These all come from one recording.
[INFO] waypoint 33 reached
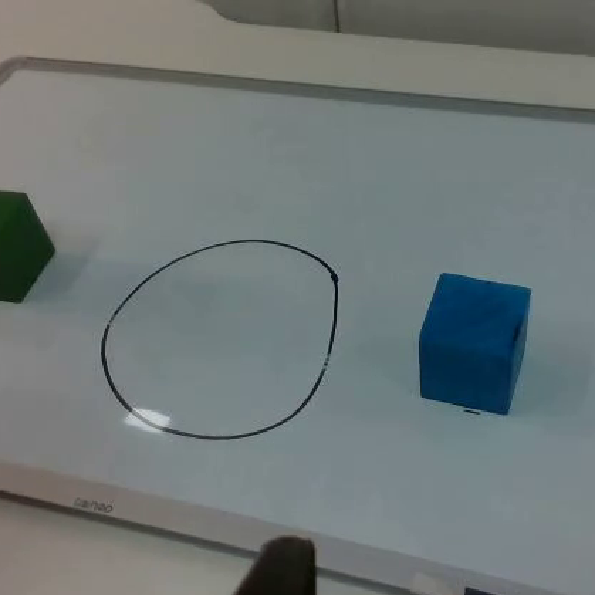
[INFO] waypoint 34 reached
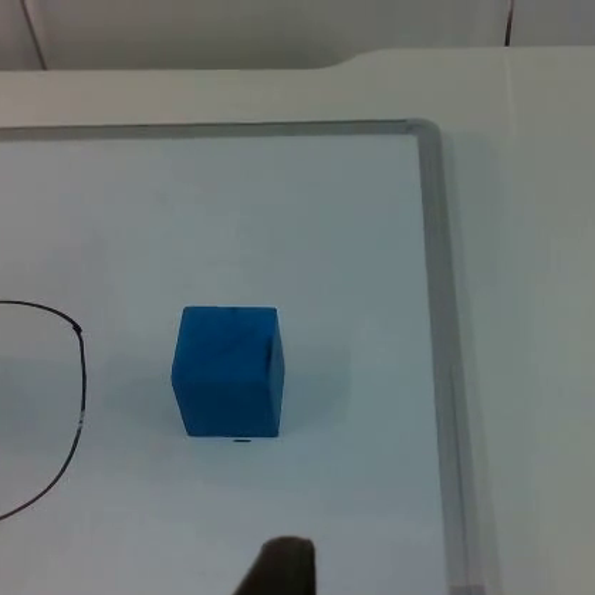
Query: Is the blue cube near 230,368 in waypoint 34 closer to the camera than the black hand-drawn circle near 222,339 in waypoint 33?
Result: Yes.
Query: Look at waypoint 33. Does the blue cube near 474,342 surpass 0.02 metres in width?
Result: Yes.
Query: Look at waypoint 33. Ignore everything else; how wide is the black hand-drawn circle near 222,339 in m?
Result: 0.139 metres.
